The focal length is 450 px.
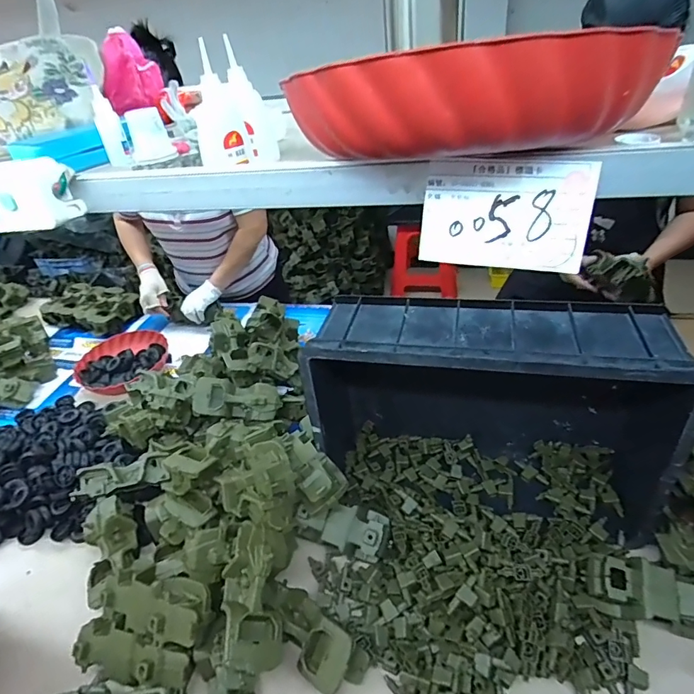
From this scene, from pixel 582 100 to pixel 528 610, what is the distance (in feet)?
2.050

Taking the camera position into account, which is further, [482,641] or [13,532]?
[13,532]

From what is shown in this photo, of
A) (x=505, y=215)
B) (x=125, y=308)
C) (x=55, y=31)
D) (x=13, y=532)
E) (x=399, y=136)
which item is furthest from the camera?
(x=125, y=308)

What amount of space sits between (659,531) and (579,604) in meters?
0.184

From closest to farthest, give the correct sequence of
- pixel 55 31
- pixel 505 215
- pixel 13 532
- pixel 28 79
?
pixel 505 215 → pixel 28 79 → pixel 55 31 → pixel 13 532

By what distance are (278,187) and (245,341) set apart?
2.692 ft

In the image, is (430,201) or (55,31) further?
(55,31)

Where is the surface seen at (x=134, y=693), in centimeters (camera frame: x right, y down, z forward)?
(-27.4, 44.7, 57.8)

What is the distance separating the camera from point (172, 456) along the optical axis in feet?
2.603

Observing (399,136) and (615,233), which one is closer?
(399,136)

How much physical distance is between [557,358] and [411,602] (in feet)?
1.317

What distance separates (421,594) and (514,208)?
56.5 cm

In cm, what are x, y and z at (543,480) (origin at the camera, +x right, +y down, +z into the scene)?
(35.0, 23.7, 79.8)

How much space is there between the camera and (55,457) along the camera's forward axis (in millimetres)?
950

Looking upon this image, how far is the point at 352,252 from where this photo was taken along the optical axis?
2.647m

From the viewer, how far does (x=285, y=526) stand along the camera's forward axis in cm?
68.2

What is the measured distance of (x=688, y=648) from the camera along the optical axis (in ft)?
1.952

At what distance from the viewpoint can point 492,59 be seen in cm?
20.0

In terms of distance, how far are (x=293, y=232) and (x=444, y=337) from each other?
2.093 m

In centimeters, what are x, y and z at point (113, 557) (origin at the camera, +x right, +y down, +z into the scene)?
(-38.3, 34.4, 73.6)

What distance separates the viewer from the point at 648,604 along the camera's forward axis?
596 mm

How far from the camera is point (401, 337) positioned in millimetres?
652

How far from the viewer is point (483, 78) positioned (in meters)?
0.206
